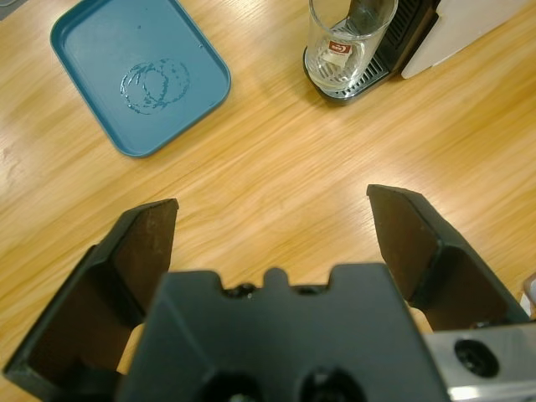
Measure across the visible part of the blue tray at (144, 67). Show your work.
Real span ≈ 17.0 cm
Edges: (85, 99), (193, 22)
Apparent span = sqrt((193 - 85)^2 + (99 - 22)^2) = 133 px
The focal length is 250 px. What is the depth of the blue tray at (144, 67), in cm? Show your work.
Distance from the camera = focal length * real span / apparent span = 250 * 17.0 / 133 = 32.0 cm
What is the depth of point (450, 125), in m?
0.295
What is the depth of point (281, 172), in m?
0.304
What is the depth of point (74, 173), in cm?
31.7
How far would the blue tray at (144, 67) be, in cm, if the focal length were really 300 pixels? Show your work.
Distance from the camera = focal length * real span / apparent span = 300 * 17.0 / 133 = 38.3 cm
